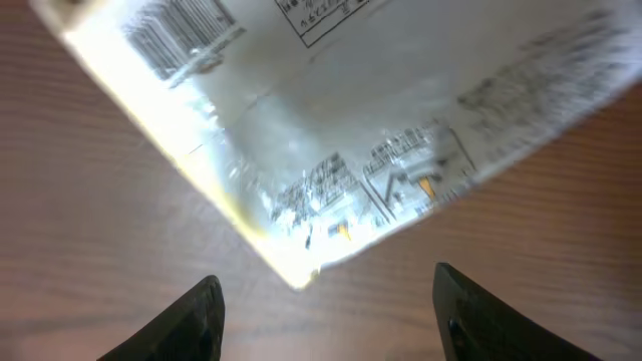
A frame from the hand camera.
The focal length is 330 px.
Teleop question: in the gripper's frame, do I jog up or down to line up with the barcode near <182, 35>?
up
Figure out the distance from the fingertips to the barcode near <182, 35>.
~80 millimetres
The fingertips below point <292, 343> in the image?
no
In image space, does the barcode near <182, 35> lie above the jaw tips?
yes
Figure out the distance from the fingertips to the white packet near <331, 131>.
~49 millimetres
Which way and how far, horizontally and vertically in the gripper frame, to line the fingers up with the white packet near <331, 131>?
right: 4 millimetres, then up: 43 millimetres
